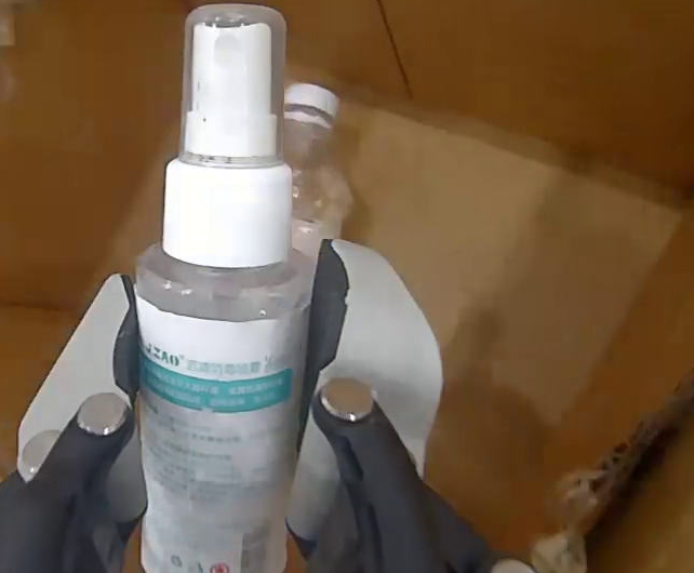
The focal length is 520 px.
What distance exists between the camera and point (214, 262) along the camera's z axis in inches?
3.71

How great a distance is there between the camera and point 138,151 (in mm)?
326

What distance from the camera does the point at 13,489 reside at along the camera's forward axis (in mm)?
70

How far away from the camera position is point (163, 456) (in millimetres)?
108

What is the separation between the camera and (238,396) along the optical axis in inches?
3.89

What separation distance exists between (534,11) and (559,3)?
1.1cm

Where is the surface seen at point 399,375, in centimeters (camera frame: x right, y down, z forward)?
(0.8, 1.4, 8.7)

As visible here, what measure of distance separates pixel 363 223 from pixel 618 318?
13.2 centimetres

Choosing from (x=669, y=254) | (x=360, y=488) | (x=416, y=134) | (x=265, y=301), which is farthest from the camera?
(x=416, y=134)

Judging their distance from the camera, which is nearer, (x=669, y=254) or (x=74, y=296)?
(x=669, y=254)

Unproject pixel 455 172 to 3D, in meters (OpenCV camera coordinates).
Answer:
(0.056, -0.061, 0.292)

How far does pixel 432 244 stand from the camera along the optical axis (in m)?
0.291

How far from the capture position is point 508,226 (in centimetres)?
28.3

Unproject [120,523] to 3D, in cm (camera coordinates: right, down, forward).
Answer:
(-3.6, 3.8, 7.7)

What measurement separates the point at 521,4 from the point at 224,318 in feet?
0.518

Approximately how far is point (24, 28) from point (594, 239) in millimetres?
293

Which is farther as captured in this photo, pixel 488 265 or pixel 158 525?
pixel 488 265

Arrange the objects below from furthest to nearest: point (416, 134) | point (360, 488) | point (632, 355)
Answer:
point (416, 134)
point (632, 355)
point (360, 488)

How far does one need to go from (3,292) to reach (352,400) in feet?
0.932

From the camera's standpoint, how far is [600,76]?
0.671ft

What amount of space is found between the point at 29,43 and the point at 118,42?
0.179 ft

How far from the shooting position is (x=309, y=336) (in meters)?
0.105
